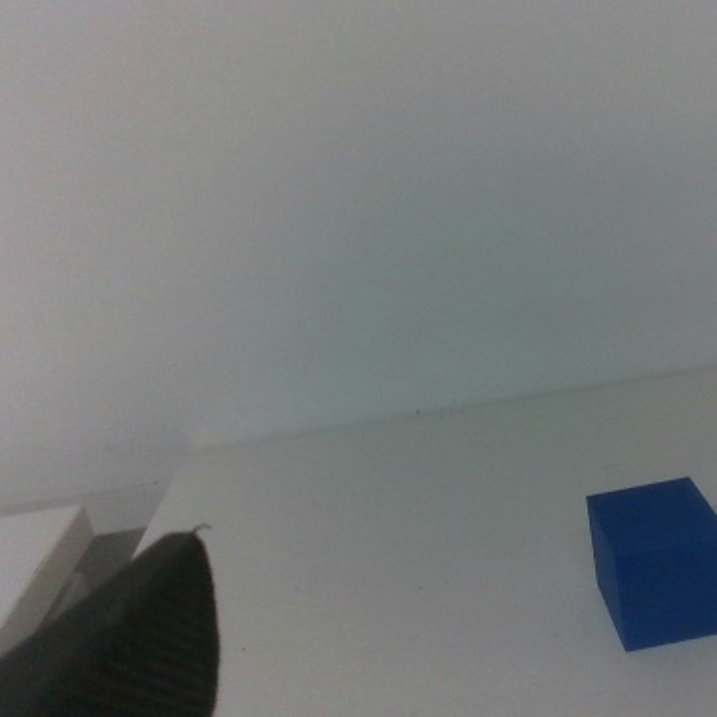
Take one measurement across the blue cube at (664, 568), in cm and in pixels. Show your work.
Actual span ≈ 6.8 cm
Opposite edges: (648, 484), (679, 640)
Span in the image = √((679 - 648)² + (640 - 484)²) = 159 px
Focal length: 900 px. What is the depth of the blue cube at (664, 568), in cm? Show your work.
Depth = focal length · actual span / span in the image = 900 · 6.8 / 159 = 38.5 cm
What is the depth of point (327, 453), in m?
0.622
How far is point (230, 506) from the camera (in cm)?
57.4
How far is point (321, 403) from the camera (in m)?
0.650
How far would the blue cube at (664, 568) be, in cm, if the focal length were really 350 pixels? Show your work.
Depth = focal length · actual span / span in the image = 350 · 6.8 / 159 = 15.0 cm
